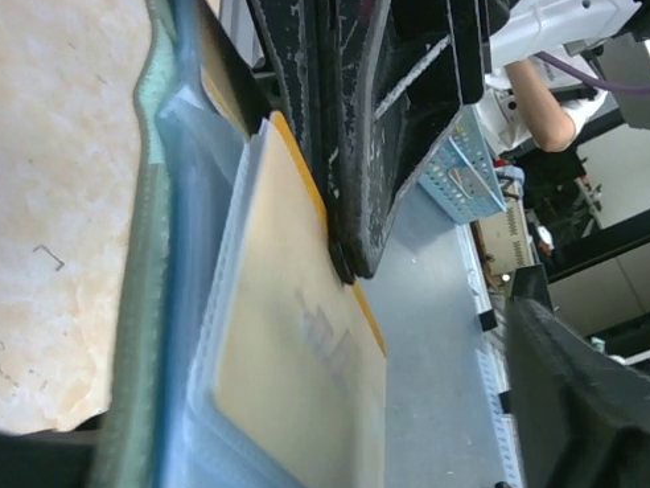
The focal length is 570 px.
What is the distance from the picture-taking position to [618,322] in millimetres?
4082

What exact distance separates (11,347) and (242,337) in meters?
0.229

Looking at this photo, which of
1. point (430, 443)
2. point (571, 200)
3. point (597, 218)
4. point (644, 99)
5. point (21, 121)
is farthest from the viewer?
point (571, 200)

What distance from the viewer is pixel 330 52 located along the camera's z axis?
0.125 meters

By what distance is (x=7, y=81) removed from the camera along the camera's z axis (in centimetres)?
31.9

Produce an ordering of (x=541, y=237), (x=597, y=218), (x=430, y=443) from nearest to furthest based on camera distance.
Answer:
(x=430, y=443), (x=541, y=237), (x=597, y=218)

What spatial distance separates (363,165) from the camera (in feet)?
0.397

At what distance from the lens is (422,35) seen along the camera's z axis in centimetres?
16.3

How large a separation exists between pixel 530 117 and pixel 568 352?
134.2 centimetres

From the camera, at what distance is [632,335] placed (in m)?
3.971

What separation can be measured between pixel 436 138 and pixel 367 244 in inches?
2.30

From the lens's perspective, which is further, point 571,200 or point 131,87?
point 571,200

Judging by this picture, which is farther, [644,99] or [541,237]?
[541,237]

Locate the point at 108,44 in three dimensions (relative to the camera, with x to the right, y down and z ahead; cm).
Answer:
(-14.1, -13.3, 40.1)

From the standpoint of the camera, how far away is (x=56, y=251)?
0.983 feet

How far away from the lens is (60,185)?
0.319m

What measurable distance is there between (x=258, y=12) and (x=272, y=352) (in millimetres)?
85

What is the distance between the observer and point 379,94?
0.142 m

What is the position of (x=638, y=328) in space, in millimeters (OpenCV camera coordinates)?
(2341, 637, 3971)

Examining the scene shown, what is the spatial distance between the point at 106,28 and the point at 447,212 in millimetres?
597

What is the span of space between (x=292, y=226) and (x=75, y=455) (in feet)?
0.173

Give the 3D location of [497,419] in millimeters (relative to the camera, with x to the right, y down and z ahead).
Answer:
(217, 221, 695)

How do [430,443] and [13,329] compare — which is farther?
[430,443]
